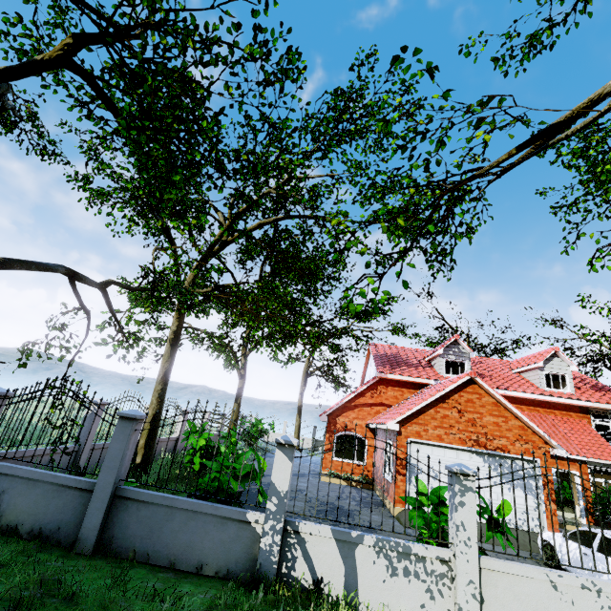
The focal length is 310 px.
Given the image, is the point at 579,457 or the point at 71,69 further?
the point at 579,457

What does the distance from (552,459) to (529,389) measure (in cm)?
419

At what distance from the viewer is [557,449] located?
1204 cm

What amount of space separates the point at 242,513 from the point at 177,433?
455 inches

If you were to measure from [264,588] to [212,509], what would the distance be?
151cm

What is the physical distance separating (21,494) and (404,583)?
7.29 metres

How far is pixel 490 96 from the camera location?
14.6ft

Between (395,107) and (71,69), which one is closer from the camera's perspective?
(71,69)

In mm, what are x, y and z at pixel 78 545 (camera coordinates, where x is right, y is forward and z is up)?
(-4062, 5473, -4301)

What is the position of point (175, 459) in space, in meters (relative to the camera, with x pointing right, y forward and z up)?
(-6.29, 14.74, -7.44)

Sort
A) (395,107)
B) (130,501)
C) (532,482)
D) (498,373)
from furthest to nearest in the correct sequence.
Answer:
1. (498,373)
2. (532,482)
3. (130,501)
4. (395,107)

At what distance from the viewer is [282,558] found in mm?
5340

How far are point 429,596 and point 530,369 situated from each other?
19.5 metres

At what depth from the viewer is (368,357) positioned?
2625 centimetres

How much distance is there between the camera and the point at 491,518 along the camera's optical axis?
18.7 ft

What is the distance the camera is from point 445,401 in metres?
13.2

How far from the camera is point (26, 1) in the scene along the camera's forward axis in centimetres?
380

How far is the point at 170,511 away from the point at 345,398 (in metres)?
14.2

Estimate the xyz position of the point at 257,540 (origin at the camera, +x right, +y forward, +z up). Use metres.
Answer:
(-0.86, 5.45, -4.20)

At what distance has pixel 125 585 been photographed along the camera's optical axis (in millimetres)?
4363

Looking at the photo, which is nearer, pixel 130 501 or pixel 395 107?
pixel 395 107

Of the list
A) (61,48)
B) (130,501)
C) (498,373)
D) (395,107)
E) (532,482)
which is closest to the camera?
(61,48)

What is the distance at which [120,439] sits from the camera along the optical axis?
6078mm
